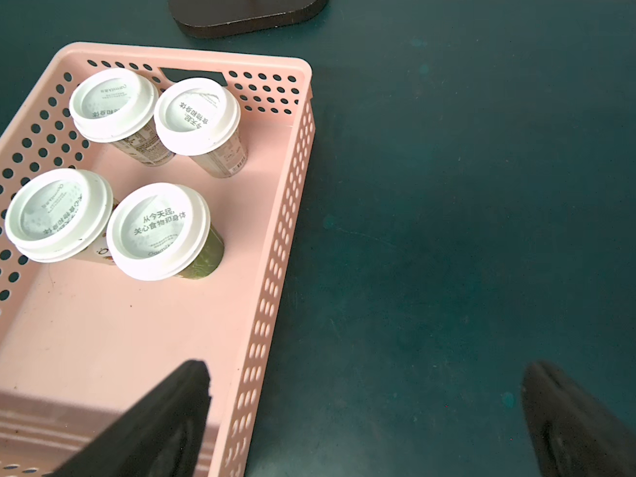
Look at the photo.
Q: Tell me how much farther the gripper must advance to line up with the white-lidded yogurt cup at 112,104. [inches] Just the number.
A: 9.7
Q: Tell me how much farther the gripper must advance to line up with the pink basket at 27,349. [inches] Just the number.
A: 5.3
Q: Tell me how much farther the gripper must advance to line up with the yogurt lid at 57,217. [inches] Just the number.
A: 6.4
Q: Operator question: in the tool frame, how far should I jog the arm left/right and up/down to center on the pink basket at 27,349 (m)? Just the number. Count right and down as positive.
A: (-0.293, 0.152)
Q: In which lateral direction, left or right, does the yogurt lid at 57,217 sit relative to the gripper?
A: left
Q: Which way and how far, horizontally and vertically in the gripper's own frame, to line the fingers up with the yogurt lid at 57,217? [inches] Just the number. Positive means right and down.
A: (-9.7, 1.8)
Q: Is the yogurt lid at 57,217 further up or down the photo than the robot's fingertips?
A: up
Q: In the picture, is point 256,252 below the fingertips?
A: no
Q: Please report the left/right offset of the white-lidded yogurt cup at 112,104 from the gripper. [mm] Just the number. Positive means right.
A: -236
